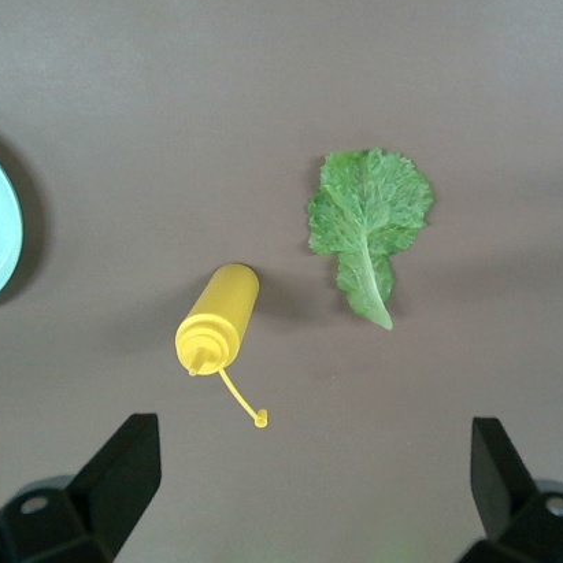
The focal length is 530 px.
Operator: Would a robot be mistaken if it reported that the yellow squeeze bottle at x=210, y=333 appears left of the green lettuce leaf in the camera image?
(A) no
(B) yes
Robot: A
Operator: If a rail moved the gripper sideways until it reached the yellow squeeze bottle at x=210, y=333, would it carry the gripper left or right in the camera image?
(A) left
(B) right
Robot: A
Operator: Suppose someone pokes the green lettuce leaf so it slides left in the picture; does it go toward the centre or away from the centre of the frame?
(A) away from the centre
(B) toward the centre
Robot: B
